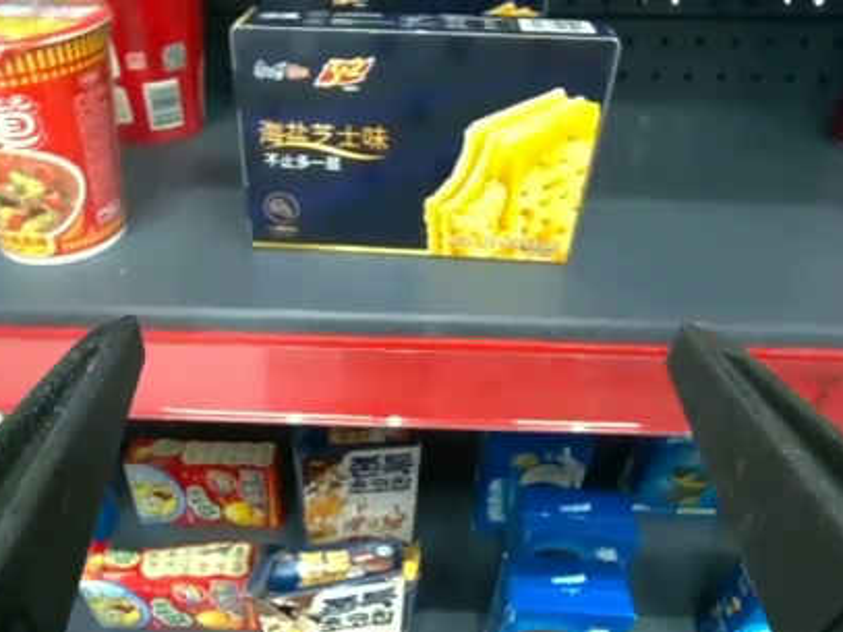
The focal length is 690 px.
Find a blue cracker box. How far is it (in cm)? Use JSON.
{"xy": [404, 162], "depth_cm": 31.1}
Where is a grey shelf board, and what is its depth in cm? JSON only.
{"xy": [763, 235], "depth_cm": 37.0}
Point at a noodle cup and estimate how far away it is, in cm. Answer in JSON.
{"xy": [1, 61], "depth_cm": 26.6}
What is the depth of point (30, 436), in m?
0.098
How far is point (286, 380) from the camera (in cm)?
30.5
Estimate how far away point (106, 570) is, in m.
0.574
